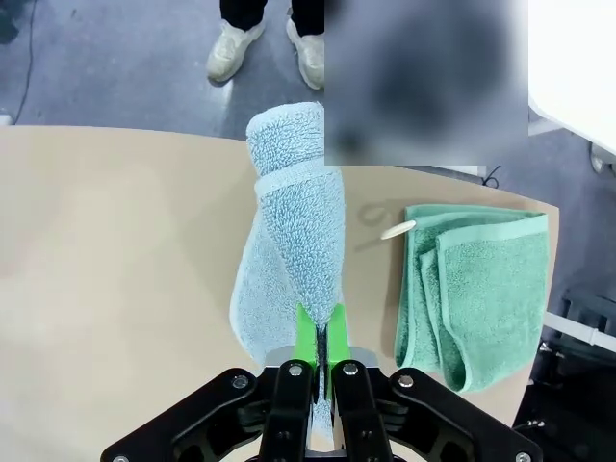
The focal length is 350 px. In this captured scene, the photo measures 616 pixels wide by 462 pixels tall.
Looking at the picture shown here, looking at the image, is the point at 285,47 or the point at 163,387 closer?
the point at 163,387

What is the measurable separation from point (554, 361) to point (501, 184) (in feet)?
3.142

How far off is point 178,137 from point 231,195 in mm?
76

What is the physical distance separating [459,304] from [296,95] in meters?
1.048

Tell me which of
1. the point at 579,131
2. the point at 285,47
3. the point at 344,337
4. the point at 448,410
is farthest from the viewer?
the point at 285,47

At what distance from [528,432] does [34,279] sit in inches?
72.89

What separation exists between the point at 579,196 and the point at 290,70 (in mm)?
1543

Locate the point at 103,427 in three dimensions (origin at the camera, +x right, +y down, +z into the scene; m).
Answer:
(-0.229, 0.212, 0.300)

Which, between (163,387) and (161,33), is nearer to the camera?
(163,387)

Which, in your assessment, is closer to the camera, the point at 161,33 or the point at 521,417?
the point at 161,33

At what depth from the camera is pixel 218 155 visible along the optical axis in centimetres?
30.5

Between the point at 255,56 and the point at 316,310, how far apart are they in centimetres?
124.1

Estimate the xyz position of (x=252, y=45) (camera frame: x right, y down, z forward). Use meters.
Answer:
(-0.208, -0.708, 1.142)

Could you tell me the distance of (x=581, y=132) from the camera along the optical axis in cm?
37.8

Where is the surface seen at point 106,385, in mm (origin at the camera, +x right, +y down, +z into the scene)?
(-212, 154, 299)

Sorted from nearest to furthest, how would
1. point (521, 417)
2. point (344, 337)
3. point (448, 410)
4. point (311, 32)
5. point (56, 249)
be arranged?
point (448, 410)
point (344, 337)
point (56, 249)
point (311, 32)
point (521, 417)

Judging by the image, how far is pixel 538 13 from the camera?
0.356 metres

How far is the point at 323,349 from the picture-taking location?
0.137m

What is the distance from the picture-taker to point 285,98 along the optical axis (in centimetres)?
117.4

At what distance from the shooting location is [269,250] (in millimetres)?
149

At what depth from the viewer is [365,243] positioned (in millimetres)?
330

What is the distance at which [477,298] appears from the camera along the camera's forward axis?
1.062 ft

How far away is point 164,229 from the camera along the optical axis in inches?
11.85
